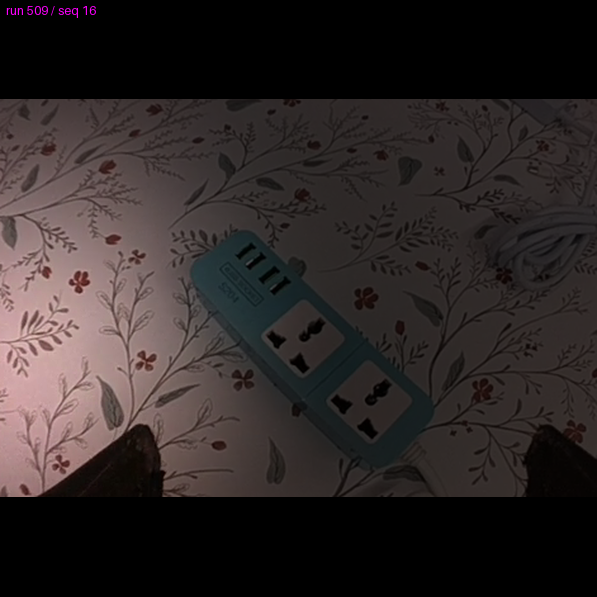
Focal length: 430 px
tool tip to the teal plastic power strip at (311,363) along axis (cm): 11.0
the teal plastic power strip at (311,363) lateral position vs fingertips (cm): 1.7 to the left
